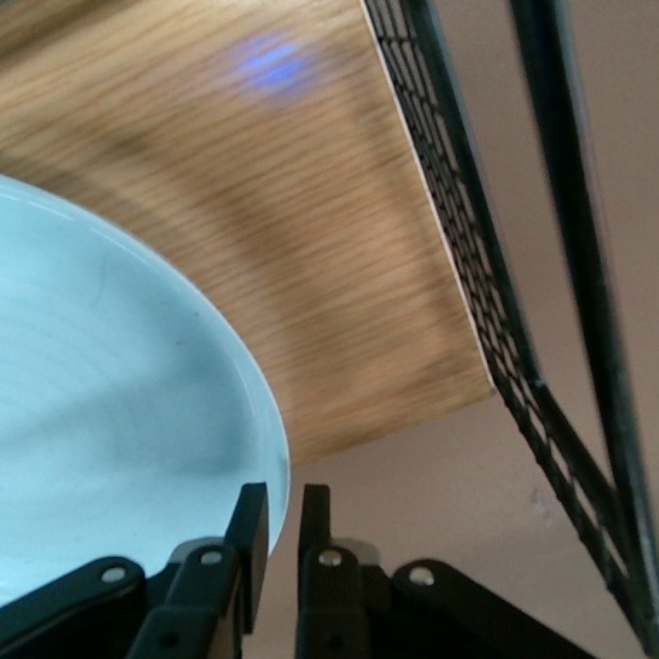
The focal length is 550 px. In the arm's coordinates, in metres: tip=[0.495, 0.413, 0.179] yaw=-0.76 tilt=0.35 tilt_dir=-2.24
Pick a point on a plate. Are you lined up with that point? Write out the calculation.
Plate: pixel (71, 411)
Going straight down, the gripper lands at: (290, 505)
Gap right in the picture ≈ -0.064 m
Gap up in the picture ≈ 0.029 m
Picture right, in the arm's axes = (cos(yaw), sin(yaw)) = (cos(-0.76), sin(-0.76)) = (0.725, -0.689)
Picture up, in the arm's axes = (-sin(yaw), cos(yaw)) = (0.689, 0.725)
Move = gap right × picture right + gap up × picture up = -0.064 × (0.725, -0.689) + 0.029 × (0.689, 0.725) = (-0.026, 0.065) m
Goal = tip + move = (0.495, 0.413) + (-0.026, 0.065) = (0.469, 0.478) m
Distance to move = √((-0.026)² + 0.065²) = 0.070 m
Lined up (within 0.02 m)? 0.070 ≥ 0.02, so no
